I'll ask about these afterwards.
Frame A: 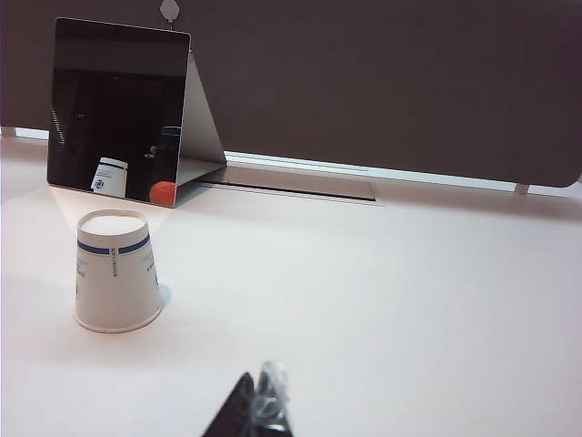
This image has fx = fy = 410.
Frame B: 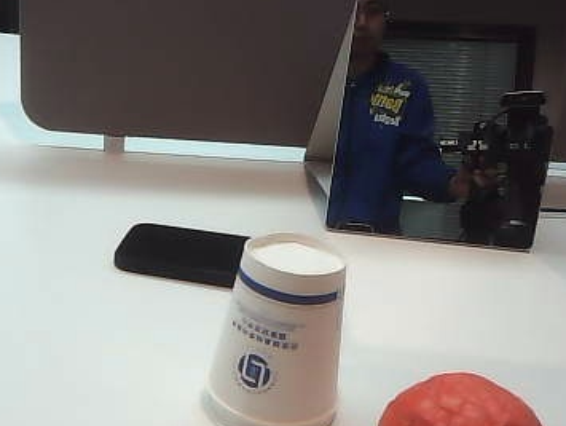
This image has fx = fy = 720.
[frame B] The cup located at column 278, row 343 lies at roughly 14.2 in from the camera.
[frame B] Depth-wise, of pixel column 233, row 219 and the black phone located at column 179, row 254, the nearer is the black phone located at column 179, row 254.
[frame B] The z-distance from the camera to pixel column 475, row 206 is 27.4 in.
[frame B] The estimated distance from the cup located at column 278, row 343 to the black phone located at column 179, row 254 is 8.5 in.
